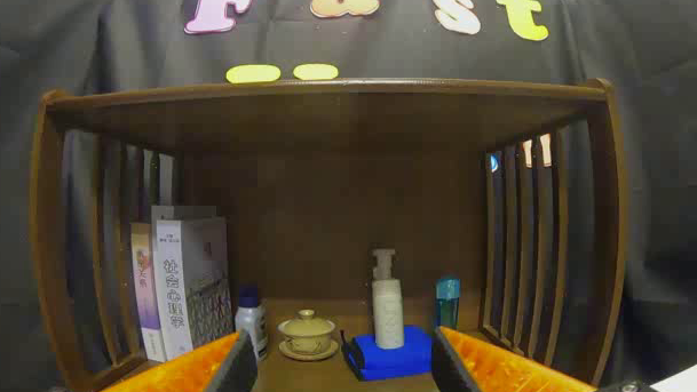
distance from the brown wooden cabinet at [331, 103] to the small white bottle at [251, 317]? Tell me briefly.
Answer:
About 34.5cm.
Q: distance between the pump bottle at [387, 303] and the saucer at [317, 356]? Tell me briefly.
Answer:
Just about 13.3cm.
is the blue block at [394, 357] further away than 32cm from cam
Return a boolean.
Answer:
true
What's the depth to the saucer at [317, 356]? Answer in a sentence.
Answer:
Its depth is about 48.8cm.
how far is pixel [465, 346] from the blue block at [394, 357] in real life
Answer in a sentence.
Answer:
It comes to 39.1cm.
